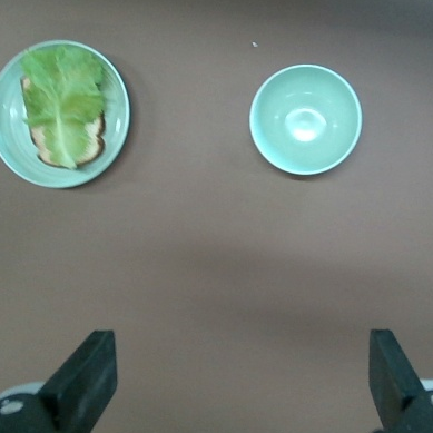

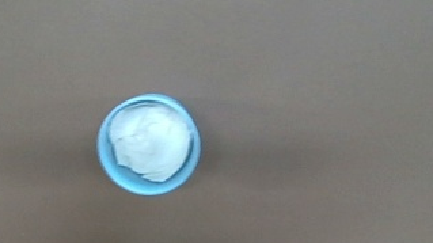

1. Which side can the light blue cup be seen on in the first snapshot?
Right
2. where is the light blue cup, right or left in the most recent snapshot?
Left
